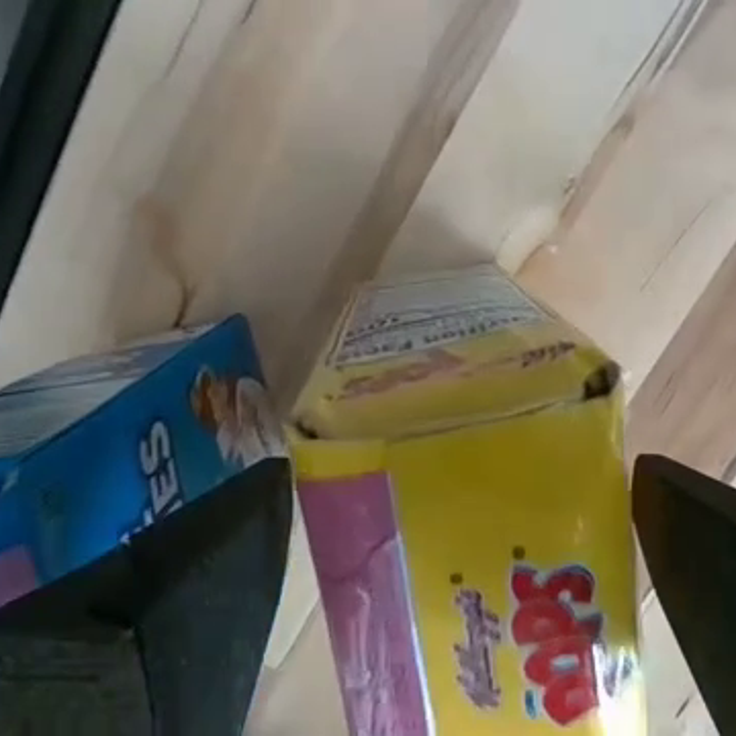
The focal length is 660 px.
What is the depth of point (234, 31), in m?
0.18
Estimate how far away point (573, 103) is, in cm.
18.3
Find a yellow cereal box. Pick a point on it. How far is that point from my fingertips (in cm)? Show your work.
Where the fingertips would meet: at (469, 483), depth: about 10.9 cm
Yellow cereal box: at (454, 510), depth: about 8.0 cm
Forward = object depth - fingertip depth = 8.0 - 10.9 = -2.9 cm
Right of the fingertips: about -0.5 cm
Down from the fingertips: about -0.2 cm
Total distance = sqrt(forward^2 + right^2 + down^2) = sqrt((-2.9)^2 + (-0.5)^2 + (-0.2)^2) = 2.9 cm
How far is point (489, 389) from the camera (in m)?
0.08
